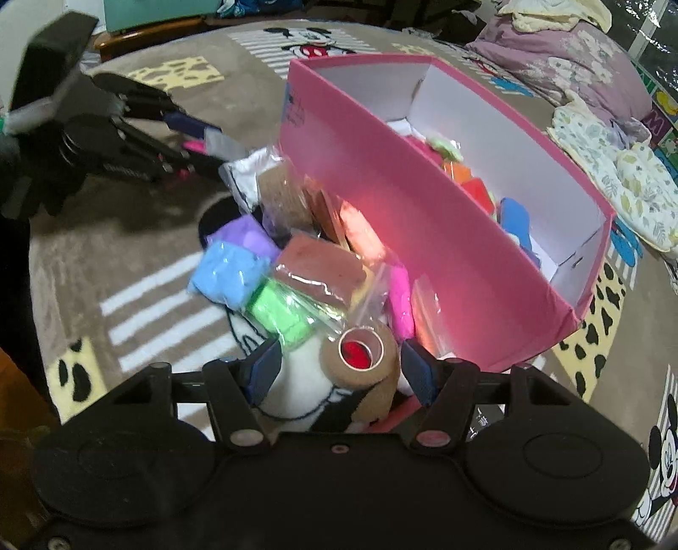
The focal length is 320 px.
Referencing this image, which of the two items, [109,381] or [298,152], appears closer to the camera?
[109,381]

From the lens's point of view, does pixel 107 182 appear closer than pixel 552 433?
No

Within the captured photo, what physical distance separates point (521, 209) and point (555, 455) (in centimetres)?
30.2

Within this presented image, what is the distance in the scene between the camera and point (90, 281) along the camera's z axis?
189 millimetres

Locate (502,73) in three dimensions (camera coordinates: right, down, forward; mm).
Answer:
(527, -654, 775)

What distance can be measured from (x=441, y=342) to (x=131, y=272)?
0.22m

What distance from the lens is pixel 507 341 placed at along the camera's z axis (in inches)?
6.92

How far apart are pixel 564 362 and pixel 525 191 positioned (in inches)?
7.49

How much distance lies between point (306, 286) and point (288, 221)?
5.3cm

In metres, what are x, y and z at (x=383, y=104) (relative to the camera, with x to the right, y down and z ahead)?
(0.050, -0.201, 0.334)

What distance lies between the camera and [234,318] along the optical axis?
205 mm

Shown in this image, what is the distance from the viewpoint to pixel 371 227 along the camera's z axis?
0.721 feet

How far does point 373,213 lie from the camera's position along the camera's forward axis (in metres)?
0.22

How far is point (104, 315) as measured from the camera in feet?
0.59

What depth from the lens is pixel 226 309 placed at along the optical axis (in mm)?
207

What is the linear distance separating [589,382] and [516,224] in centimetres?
18.9

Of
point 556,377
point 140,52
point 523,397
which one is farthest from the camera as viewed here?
point 140,52

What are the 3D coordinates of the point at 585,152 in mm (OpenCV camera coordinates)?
(597, -296, 554)

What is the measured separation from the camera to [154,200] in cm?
23.7

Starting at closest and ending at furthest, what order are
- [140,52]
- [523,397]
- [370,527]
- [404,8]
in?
[370,527] → [523,397] → [140,52] → [404,8]

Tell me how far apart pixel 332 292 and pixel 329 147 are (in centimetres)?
11.3

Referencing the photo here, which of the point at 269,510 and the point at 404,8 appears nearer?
the point at 269,510

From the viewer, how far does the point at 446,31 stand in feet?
3.84
